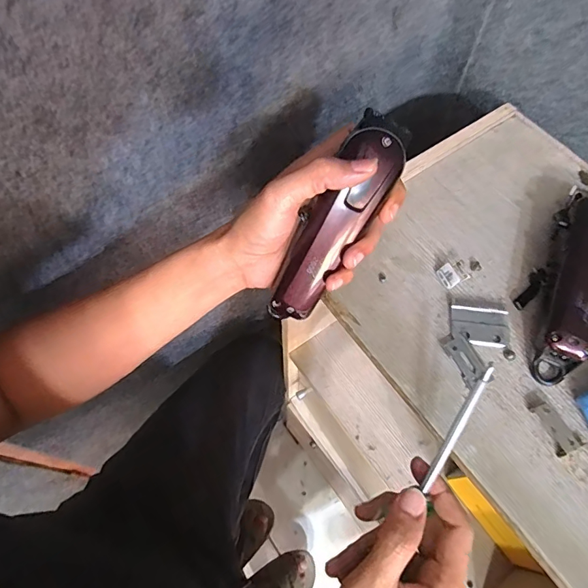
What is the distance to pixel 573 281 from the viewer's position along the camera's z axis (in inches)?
13.08

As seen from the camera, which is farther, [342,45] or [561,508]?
[342,45]

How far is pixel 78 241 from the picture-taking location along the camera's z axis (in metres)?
0.432

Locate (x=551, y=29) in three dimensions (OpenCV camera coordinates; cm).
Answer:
(25.3, -26.0, 42.8)

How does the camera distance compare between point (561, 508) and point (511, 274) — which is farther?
point (511, 274)

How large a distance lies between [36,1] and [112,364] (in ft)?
0.859

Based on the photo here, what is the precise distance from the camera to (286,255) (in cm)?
32.7

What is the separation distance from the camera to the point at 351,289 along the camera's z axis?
1.218 feet

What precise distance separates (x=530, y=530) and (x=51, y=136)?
0.450 metres

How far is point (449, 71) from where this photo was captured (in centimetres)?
54.6

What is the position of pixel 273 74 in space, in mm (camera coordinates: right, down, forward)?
(-20, -214, 425)

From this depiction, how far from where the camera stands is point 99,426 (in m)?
0.786

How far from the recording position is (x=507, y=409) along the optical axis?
1.076ft

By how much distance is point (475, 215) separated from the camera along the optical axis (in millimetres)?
408

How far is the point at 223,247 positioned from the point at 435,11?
0.414 m

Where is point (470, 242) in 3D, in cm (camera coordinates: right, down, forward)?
(16.0, -4.7, 39.5)

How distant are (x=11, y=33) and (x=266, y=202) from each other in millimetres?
190

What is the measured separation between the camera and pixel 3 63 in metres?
0.281

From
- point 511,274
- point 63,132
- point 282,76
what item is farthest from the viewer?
point 282,76

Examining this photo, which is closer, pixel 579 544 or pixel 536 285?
pixel 579 544

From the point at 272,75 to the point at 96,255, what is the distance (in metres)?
0.258

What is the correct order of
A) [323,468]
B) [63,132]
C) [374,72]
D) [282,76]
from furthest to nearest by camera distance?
[323,468] → [374,72] → [282,76] → [63,132]

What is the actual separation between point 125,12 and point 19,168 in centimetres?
14.2
